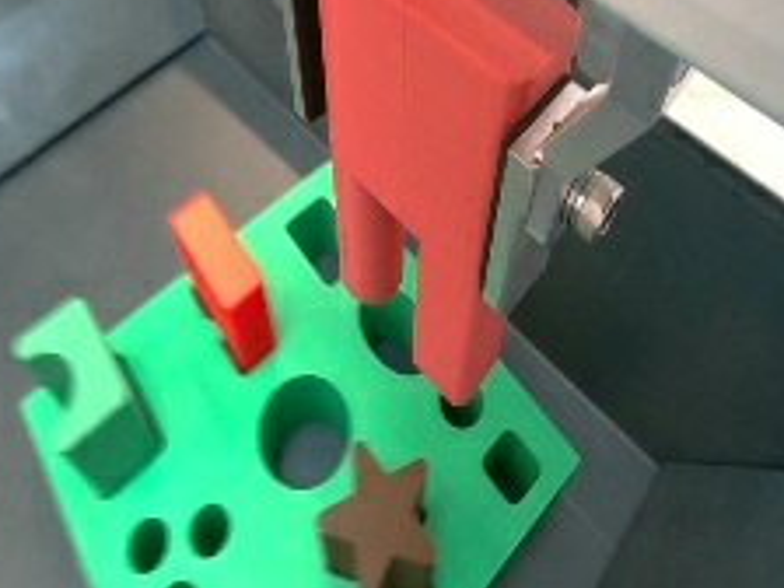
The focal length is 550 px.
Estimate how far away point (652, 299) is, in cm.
32.3
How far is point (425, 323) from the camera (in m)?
0.163
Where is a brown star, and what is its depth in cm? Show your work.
Position in the image: (379, 540)
Endpoints: (325, 542), (425, 530)
Span in pixels = √((425 − 325)² + (542 − 530)²) = 101 px
Actual span ≈ 4.5 cm
Distance from the camera = focal length × actual span ÷ span in pixels = 550 × 4.5 ÷ 101 = 24.5 cm
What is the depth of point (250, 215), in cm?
44.3
